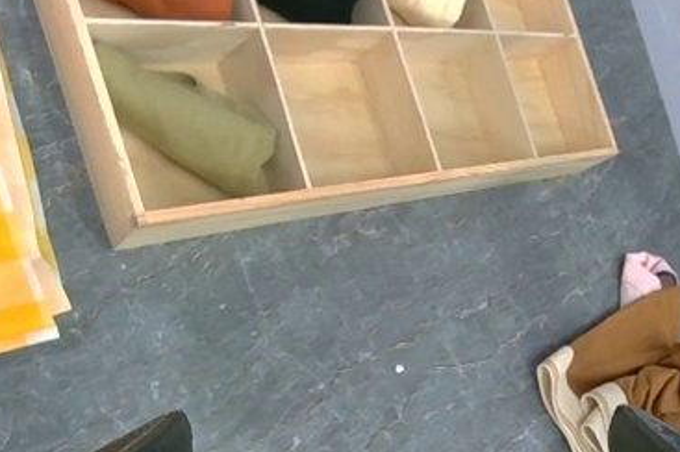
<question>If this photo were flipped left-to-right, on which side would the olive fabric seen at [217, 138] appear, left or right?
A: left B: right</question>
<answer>B</answer>
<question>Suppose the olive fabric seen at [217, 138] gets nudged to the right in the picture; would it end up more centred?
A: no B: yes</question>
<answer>B</answer>
